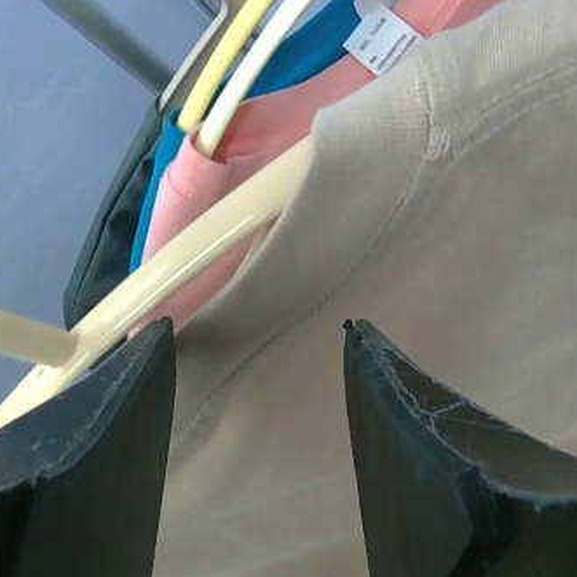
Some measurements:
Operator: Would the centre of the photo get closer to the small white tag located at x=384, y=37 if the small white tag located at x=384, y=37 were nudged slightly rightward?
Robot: No.
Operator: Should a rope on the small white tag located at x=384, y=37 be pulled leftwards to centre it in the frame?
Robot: Yes.
